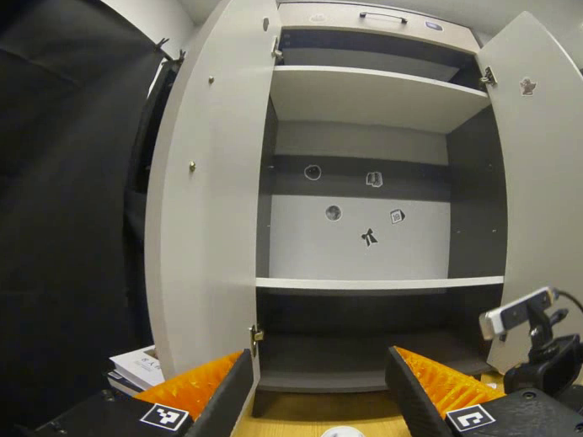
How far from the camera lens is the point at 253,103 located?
0.352m

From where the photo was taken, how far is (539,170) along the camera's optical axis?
27.6cm

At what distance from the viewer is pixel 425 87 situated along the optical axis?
0.435m

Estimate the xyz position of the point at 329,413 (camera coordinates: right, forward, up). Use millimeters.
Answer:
(58, 386, -430)

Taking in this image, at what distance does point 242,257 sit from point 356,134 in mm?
498

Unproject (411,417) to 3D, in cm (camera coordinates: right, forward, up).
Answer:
(4.8, 7.6, -9.8)

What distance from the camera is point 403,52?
0.492 metres

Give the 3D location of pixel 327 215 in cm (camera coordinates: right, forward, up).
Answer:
(8.8, 65.8, 0.7)

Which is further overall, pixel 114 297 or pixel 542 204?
pixel 114 297

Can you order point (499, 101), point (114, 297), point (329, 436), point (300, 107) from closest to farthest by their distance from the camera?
point (329, 436) → point (499, 101) → point (300, 107) → point (114, 297)

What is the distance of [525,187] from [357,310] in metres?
0.483

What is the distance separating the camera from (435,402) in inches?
2.74

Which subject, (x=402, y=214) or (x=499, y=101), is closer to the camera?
(x=499, y=101)

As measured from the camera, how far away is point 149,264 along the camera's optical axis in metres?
0.156

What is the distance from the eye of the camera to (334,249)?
65.2 cm

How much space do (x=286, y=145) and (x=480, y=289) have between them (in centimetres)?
60.6

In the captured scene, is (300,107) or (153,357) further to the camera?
(300,107)

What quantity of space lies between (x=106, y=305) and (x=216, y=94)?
2.710 ft

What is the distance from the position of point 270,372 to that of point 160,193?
1.307ft

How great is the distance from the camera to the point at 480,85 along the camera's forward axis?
0.413 meters

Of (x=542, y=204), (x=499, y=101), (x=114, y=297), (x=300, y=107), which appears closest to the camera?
(x=542, y=204)

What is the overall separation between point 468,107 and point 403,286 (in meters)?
0.478

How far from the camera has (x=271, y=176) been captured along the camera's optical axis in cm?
64.6
